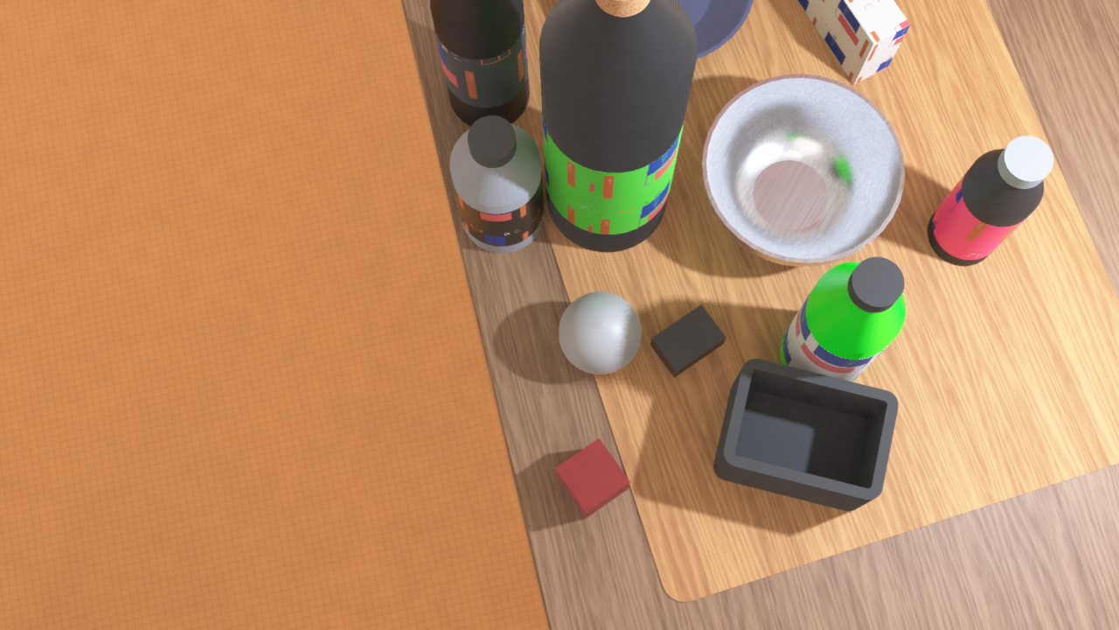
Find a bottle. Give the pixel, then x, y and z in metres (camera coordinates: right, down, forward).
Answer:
(847,319), at (0.171, 0.003, 0.771)

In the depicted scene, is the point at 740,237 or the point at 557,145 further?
the point at 740,237

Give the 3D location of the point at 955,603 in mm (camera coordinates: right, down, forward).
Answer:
(264, 192, 869)

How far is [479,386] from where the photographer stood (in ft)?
5.896

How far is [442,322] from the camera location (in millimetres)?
1821

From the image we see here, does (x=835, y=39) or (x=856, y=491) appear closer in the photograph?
(x=856, y=491)

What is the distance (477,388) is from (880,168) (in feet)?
3.172

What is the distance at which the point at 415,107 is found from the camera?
1908mm

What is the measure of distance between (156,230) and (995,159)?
1.345 m

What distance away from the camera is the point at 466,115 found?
94.5 centimetres

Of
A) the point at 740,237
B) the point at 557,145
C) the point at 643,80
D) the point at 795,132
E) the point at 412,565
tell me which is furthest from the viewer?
the point at 412,565

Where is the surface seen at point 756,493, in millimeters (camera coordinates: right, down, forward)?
(135, 122, 888)

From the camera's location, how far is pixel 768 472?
829 mm

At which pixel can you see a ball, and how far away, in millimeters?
(600,332), 861 millimeters

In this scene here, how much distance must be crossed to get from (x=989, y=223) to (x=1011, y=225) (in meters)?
0.014

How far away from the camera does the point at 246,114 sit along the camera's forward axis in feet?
6.256

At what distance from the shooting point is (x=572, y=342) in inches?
34.23

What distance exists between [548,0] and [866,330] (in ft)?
1.246

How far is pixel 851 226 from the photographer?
0.920 metres
